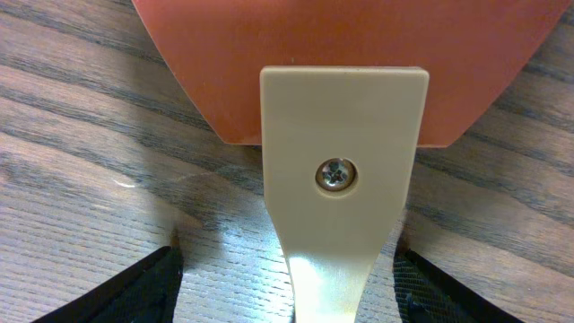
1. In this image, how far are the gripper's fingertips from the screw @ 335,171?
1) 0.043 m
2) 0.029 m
1)
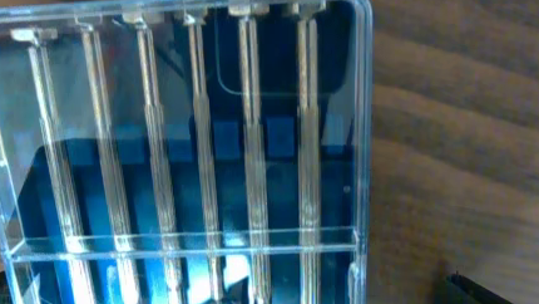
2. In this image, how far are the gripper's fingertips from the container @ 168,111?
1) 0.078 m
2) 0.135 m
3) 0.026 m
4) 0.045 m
4)
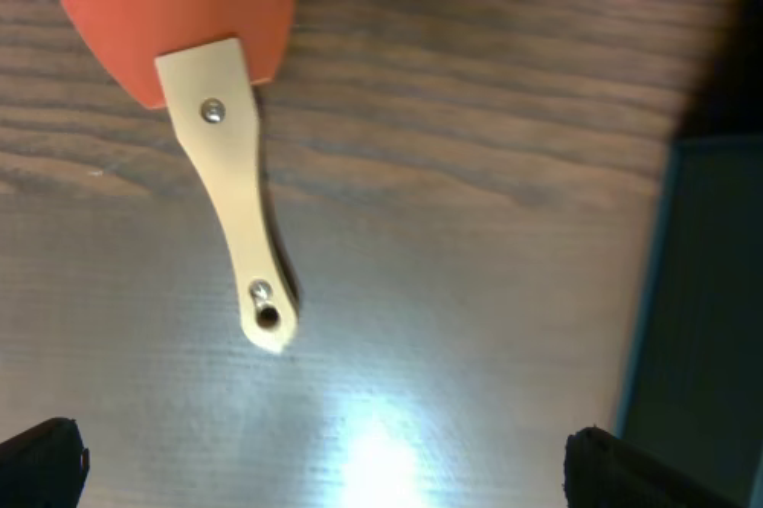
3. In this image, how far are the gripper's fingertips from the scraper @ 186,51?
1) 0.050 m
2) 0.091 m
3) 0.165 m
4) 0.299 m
3)
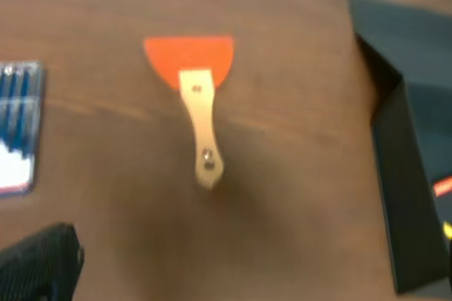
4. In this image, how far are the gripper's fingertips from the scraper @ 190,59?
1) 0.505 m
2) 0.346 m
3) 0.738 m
2)
